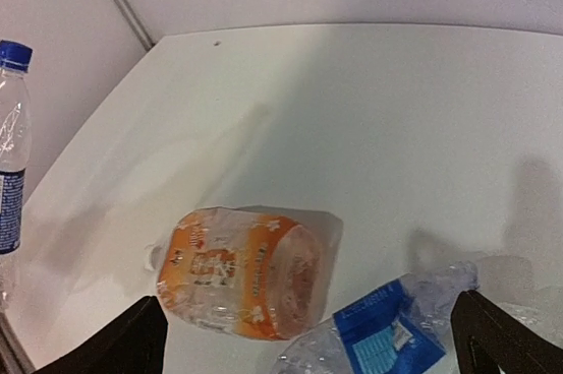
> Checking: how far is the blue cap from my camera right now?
Approximately 190 mm.
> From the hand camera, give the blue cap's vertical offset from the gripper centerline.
Jog 66 mm up.
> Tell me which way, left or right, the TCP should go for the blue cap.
Left, I think.
